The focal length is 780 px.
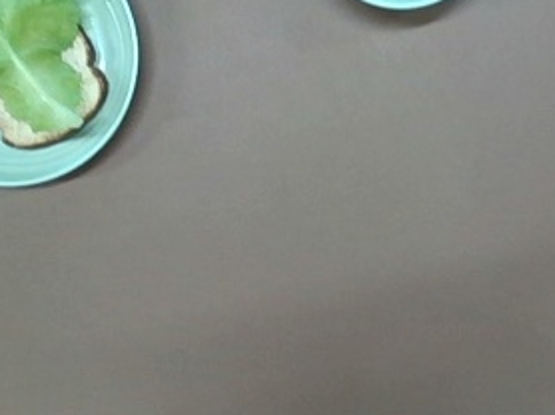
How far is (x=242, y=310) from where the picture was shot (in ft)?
2.037

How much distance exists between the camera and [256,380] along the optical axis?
24.63 inches

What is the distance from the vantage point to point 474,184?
591 mm

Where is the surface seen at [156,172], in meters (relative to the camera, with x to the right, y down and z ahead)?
(-0.093, -0.028, 0.617)

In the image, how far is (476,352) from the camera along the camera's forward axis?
1.982ft

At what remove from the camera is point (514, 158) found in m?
0.586

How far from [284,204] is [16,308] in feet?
0.751

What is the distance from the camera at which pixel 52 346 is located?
0.641 meters

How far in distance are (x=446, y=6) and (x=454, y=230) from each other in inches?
6.83

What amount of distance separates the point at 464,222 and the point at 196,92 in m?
0.232

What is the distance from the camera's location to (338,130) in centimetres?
59.8

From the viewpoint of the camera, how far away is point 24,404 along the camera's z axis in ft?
2.128

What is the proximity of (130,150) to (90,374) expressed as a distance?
18.1 cm

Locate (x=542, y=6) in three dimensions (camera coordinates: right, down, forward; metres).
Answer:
(0.204, -0.155, 0.571)

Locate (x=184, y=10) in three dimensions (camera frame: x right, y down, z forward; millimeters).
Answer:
(-71, -153, 602)

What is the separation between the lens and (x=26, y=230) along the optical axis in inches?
24.94

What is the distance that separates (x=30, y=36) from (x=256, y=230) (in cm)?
22.2

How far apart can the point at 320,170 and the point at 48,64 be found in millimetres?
218
